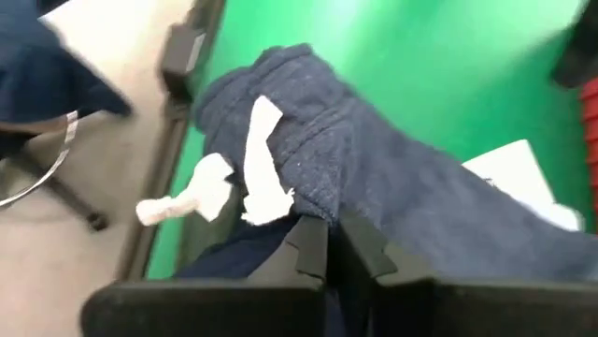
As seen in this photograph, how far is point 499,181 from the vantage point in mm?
360

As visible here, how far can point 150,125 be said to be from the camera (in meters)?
1.065

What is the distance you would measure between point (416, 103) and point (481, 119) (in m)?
0.092

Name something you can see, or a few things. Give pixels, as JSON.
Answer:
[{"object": "white cord", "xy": [266, 160]}]

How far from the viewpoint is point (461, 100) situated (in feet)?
1.224

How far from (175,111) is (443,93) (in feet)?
1.003

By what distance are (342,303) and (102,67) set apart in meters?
1.272

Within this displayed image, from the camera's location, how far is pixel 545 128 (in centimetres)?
39.8

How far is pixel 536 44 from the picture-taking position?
42.9 centimetres

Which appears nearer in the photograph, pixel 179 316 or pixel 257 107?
pixel 179 316

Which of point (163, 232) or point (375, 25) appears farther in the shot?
point (375, 25)

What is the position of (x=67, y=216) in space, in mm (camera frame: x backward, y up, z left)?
(-950, -148, 727)

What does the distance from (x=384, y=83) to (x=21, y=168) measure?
43.45 inches

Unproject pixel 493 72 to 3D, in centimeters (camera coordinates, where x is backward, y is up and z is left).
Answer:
(-39.7, 12.8, -25.7)

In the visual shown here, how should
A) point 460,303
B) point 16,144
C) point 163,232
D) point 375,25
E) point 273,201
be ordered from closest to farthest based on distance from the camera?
point 460,303
point 273,201
point 163,232
point 375,25
point 16,144

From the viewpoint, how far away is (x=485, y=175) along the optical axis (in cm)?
35.7

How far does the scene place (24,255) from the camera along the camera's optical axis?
2.957 feet

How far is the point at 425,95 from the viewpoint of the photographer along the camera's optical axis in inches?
14.21
